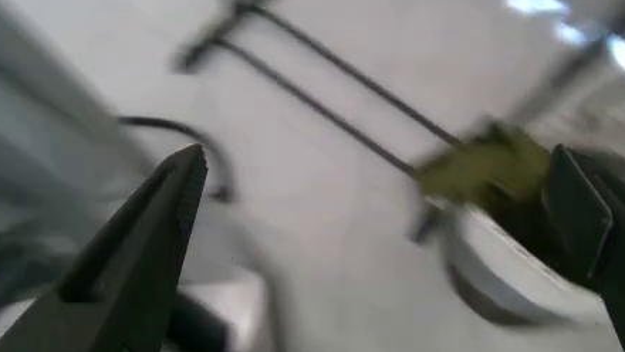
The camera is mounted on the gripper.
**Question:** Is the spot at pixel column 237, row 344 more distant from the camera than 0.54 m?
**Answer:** Yes.

